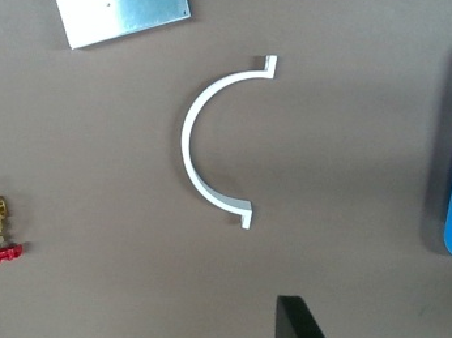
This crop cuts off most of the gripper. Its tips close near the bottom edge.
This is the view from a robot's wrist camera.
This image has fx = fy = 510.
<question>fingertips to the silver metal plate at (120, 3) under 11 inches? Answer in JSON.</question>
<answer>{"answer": false}</answer>
